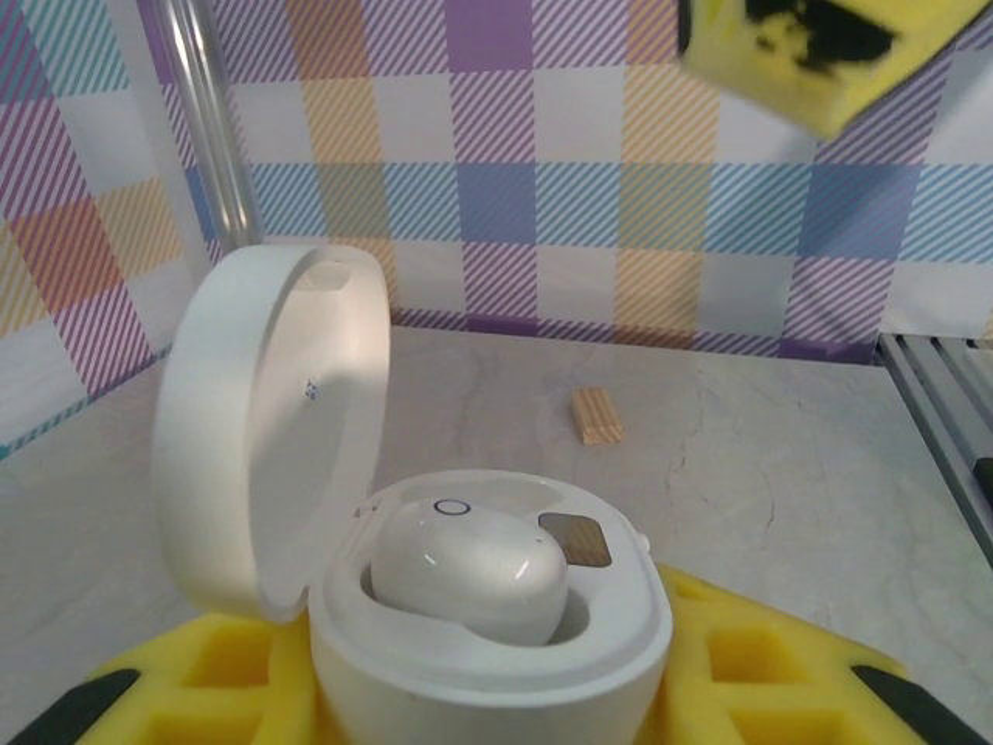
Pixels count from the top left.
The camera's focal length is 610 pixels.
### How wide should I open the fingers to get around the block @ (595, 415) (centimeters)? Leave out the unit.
3.5

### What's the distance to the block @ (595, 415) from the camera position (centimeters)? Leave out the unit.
48.2

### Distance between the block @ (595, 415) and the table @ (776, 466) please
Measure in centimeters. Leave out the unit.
13.6

